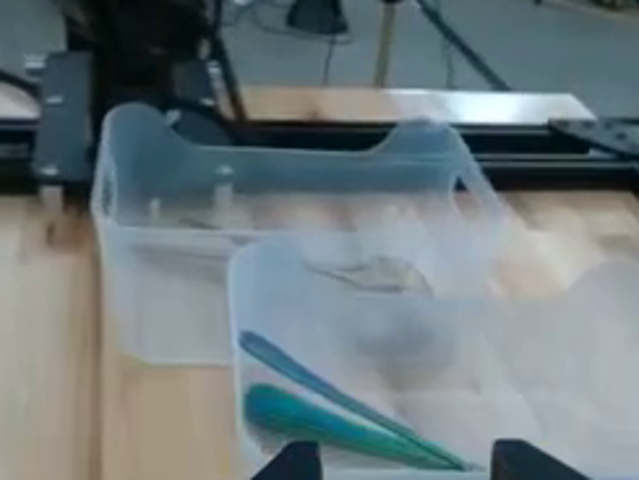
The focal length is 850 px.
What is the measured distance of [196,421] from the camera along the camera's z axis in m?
0.384

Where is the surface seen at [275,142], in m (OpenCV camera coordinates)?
(-0.031, -0.068, 0.614)

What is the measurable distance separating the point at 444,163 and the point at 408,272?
2.79 inches

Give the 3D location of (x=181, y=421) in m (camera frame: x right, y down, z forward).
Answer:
(-0.063, 0.083, 0.383)

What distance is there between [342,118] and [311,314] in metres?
0.307

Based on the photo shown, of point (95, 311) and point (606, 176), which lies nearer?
point (95, 311)

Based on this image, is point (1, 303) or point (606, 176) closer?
point (1, 303)

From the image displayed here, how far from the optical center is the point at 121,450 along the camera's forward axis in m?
0.366

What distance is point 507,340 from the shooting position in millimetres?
448

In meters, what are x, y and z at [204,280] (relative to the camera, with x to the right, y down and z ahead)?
(-0.059, 0.022, 0.439)

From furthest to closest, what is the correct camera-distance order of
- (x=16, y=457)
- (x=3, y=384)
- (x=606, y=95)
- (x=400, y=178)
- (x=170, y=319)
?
(x=606, y=95), (x=400, y=178), (x=170, y=319), (x=3, y=384), (x=16, y=457)

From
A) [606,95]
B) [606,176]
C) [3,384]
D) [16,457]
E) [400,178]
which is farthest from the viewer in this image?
[606,95]

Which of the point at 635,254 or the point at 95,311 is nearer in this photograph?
the point at 95,311

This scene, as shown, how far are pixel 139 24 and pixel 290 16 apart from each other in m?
2.905

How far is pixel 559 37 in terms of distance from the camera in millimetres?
3601

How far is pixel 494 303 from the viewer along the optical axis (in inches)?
17.40

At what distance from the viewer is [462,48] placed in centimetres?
330.8

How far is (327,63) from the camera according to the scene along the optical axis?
3022 mm

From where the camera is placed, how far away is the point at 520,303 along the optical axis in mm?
442

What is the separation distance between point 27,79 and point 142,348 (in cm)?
31.8

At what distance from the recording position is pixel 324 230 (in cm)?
51.8

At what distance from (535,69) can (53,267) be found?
3.026m

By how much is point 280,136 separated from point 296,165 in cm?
10.1
